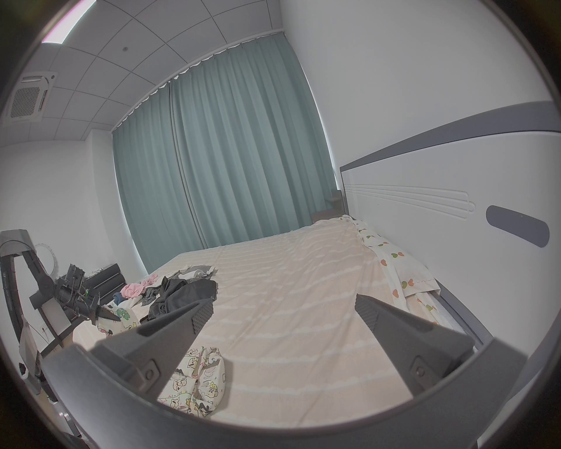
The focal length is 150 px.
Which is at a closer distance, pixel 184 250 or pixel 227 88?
pixel 227 88

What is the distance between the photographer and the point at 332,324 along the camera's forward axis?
1.086 feet

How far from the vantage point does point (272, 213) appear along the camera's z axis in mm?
1678

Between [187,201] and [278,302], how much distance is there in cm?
180.4

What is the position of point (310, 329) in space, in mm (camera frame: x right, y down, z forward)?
(80, 276, 346)

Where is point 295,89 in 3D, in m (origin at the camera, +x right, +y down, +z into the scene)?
(0.173, -1.500, 1.327)

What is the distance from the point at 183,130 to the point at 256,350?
7.477 feet

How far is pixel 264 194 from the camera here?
1633 mm

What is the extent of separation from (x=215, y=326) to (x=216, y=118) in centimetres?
196.6

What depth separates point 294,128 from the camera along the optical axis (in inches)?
57.23

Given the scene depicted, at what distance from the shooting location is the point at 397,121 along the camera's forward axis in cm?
36.0

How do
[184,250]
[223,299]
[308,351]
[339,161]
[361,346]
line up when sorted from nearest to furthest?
[361,346]
[308,351]
[223,299]
[339,161]
[184,250]

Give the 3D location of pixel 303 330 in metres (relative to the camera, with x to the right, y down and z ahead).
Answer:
(0.063, 0.282, 0.352)

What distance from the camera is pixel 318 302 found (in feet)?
1.336

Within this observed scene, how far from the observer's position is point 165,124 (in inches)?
59.56

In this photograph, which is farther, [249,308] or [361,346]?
[249,308]

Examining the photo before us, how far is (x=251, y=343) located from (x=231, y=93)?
2.194 metres

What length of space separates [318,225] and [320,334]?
3.370ft

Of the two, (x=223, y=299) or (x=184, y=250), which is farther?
(x=184, y=250)

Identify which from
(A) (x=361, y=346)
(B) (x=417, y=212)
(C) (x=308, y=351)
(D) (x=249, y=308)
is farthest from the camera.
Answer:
(D) (x=249, y=308)

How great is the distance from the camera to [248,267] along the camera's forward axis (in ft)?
2.960

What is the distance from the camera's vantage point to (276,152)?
151.6 cm

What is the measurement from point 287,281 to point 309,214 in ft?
3.964
